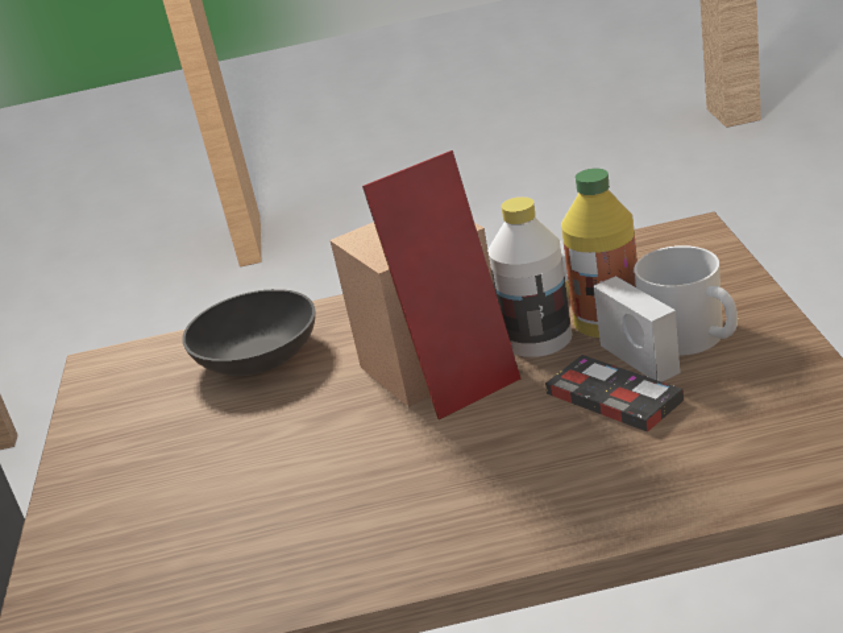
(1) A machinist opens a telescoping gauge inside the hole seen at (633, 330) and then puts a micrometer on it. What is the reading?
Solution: 3.3 centimeters
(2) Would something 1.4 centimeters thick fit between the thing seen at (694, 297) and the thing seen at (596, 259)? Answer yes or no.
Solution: no
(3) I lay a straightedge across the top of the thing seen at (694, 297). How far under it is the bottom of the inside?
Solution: 6.7 centimeters
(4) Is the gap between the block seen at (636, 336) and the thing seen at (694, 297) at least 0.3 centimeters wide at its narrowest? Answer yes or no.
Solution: yes
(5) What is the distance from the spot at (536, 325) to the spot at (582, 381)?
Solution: 8.2 centimeters
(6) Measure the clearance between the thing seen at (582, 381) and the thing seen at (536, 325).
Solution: 3.8 centimeters
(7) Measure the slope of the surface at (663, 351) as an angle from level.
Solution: 90 deg
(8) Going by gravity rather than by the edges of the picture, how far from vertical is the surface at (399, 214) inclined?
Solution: 14 deg
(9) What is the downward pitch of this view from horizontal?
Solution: 29 deg
